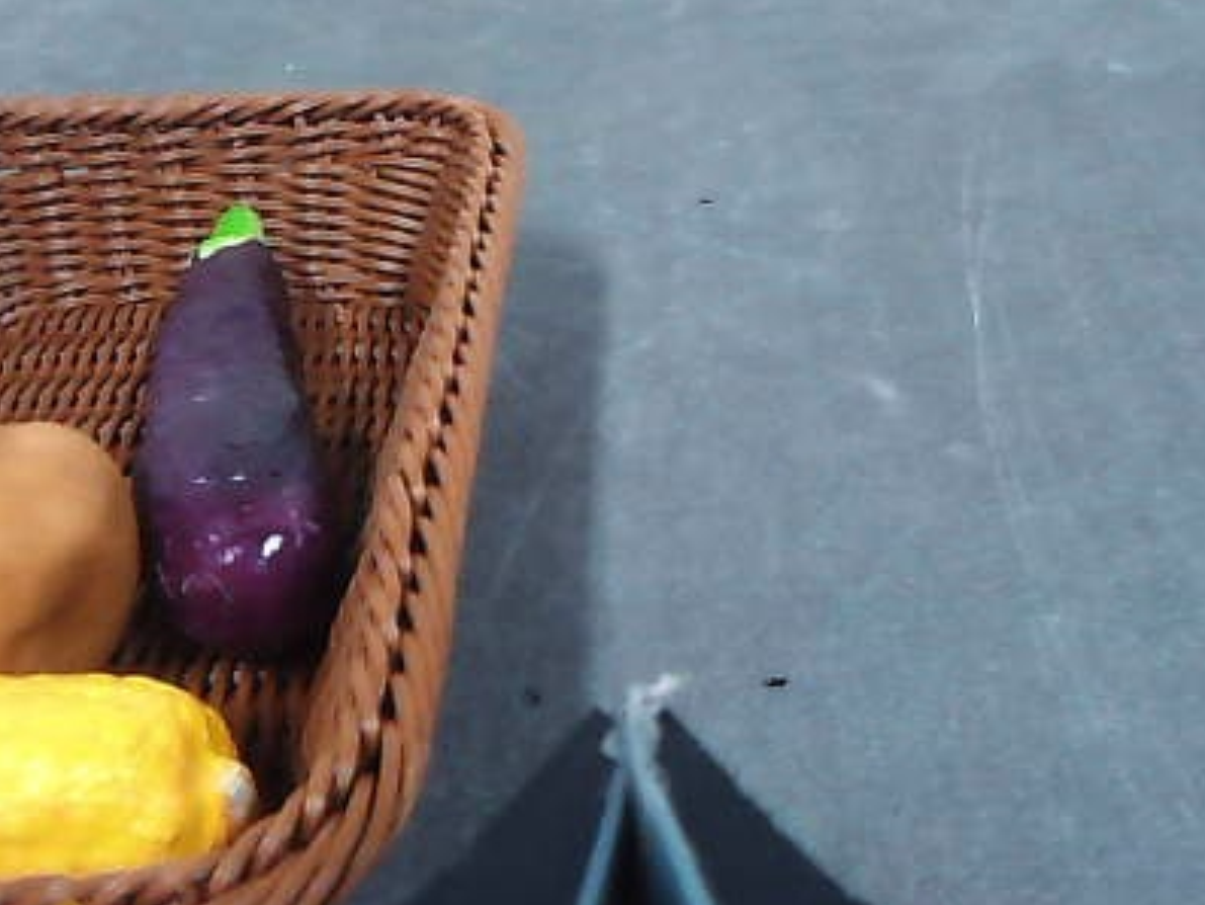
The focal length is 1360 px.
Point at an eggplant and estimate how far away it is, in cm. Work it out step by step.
Position in the image: (235, 493)
Edge pixels: (135, 459), (306, 419)
Span in pixels = sqrt((306 - 135)^2 + (459 - 419)^2) = 176 px
Actual span: about 3.5 cm
Distance = focal length * actual span / span in pixels = 1360 * 3.5 / 176 = 27.0 cm
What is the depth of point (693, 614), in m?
0.31
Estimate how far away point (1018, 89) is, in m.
0.56
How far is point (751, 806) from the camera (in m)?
0.10
